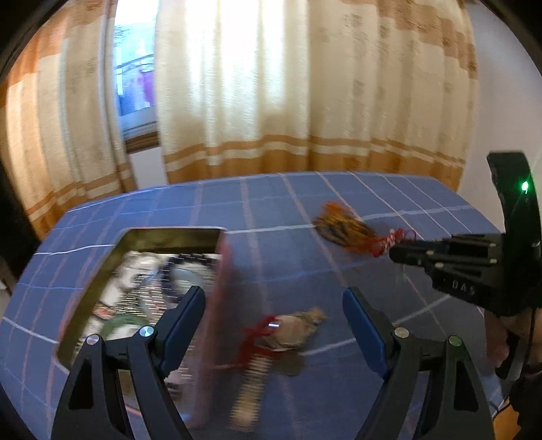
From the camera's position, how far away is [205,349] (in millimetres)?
129

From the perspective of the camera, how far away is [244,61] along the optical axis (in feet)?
1.680

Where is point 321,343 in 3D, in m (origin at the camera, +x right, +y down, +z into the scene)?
(0.044, 0.100, 0.167)

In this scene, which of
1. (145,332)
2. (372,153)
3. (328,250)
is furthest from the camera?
(372,153)

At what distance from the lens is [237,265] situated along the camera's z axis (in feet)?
0.806

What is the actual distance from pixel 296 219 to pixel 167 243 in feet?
0.633

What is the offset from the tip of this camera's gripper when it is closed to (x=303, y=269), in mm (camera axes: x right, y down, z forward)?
(37, 7, 112)

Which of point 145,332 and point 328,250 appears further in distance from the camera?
point 328,250

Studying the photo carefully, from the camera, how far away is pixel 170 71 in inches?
18.66

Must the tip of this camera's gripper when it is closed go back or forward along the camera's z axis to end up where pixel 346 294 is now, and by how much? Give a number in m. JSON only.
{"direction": "back", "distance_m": 0.023}

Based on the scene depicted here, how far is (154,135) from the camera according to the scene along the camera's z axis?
667 millimetres

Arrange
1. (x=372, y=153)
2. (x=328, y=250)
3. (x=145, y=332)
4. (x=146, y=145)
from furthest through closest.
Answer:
(x=372, y=153), (x=146, y=145), (x=328, y=250), (x=145, y=332)

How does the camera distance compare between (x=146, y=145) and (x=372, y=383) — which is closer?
(x=372, y=383)

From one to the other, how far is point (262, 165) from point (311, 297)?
67.2 centimetres

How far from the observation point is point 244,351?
0.156 meters

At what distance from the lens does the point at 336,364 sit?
0.149 m

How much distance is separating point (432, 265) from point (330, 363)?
0.118 m

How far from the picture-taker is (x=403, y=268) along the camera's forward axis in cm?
23.7

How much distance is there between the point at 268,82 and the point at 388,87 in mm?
564

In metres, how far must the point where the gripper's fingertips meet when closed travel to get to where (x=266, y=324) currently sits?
0.064

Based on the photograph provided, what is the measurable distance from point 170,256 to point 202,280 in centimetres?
6.8

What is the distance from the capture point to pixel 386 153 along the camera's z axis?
2.984 feet

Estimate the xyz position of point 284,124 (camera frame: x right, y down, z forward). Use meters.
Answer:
(0.044, -0.432, 0.743)

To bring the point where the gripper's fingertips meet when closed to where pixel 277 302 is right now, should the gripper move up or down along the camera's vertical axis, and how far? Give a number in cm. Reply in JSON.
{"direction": "down", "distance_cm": 3.5}

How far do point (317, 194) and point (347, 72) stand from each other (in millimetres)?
624

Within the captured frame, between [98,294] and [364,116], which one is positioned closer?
[98,294]

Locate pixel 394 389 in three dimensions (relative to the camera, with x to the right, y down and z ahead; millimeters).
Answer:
(37, 47, 42)
